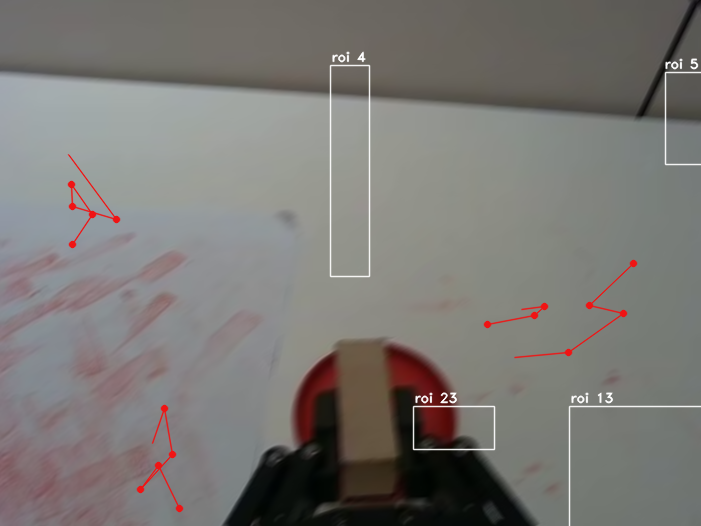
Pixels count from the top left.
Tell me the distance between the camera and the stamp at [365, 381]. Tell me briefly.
Its depth is about 6.3in.
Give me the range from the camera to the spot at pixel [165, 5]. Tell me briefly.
Roughly 13.0in from the viewpoint.
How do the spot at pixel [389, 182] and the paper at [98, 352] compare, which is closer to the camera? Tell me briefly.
That would be the paper at [98, 352].
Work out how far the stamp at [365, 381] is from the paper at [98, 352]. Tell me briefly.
That's roughly 5.1in.
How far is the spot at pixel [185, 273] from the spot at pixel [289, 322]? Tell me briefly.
It's about 2.5in.
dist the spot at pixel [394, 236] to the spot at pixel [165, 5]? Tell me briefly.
The distance is about 8.6in.
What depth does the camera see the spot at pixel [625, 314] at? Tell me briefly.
It's 9.2in away.
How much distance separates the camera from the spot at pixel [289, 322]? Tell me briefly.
The depth is 9.1in.
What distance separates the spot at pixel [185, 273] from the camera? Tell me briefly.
The camera is 9.9in from the spot at pixel [185, 273].
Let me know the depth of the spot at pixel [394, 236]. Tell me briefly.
I'd estimate 10.6in.
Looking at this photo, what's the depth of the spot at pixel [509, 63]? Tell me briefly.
It's about 13.0in away.
